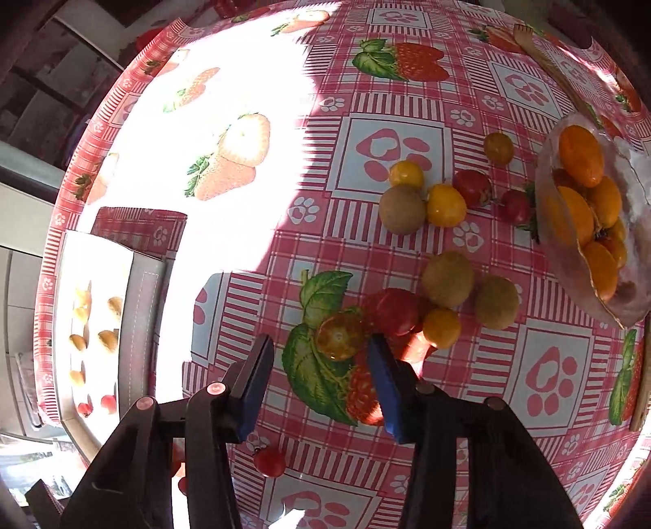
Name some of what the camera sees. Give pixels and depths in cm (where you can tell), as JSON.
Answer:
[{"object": "red tomato", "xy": [397, 311], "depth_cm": 10.9}, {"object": "yellow-orange tomato", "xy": [340, 336], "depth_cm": 11.1}, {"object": "wooden stick", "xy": [546, 63]}]

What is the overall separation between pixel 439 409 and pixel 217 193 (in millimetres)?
184

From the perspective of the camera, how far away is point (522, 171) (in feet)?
0.375

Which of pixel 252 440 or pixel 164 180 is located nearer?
pixel 252 440

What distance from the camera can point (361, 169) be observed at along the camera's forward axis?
142 mm

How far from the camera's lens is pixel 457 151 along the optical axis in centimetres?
12.8

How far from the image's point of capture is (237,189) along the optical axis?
0.536 feet

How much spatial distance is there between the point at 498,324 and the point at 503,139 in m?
0.110

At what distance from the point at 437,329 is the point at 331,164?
0.115m

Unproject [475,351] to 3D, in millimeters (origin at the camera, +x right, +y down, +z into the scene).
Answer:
(83, 40, 111)

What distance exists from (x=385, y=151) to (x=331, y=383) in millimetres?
142

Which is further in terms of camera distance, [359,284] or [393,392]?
[359,284]

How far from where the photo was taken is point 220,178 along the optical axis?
0.556 ft

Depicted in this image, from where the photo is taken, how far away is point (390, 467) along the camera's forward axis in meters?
0.111

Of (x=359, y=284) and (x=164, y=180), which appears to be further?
(x=164, y=180)

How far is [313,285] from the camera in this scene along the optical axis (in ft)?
0.456

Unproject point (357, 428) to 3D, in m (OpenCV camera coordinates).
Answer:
(0.021, 0.084, 0.120)

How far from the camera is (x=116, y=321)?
0.156 m
